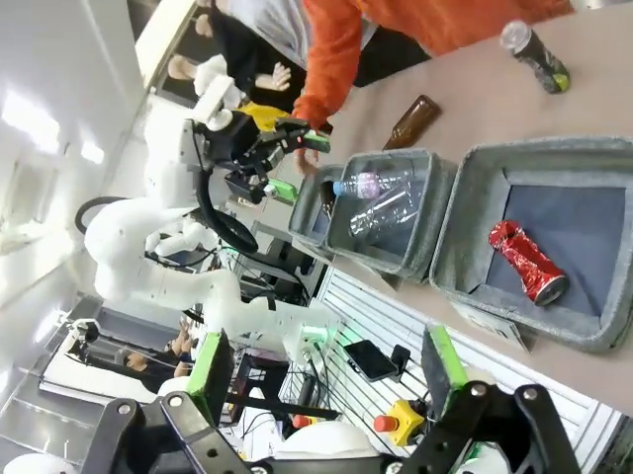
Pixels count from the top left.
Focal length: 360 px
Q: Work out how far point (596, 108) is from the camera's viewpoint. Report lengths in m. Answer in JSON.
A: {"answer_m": 0.38}
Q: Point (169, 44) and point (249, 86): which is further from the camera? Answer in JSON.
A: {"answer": "point (169, 44)"}
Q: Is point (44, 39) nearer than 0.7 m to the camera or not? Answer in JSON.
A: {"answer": false}
